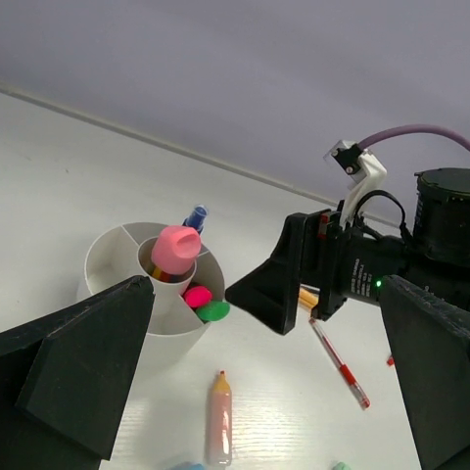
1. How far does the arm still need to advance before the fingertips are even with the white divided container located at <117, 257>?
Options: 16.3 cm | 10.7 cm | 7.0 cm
16.3 cm
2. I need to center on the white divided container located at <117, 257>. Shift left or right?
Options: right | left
left
